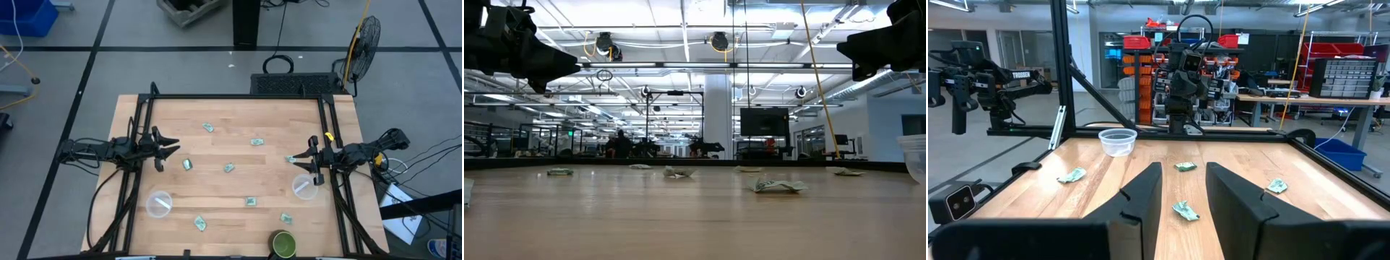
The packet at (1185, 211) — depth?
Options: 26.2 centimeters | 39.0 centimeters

39.0 centimeters

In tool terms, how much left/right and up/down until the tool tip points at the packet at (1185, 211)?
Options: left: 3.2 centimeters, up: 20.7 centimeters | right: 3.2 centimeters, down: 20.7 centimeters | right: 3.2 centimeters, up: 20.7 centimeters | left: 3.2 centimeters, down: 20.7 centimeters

right: 3.2 centimeters, down: 20.7 centimeters

